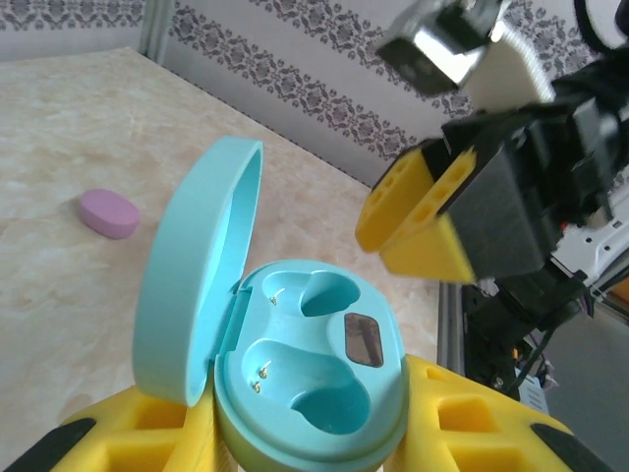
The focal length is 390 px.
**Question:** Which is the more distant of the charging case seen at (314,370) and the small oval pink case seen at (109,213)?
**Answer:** small oval pink case

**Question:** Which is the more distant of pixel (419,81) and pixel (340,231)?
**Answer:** pixel (340,231)

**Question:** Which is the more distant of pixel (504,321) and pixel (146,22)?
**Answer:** pixel (146,22)

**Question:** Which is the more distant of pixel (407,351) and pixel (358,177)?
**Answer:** pixel (358,177)

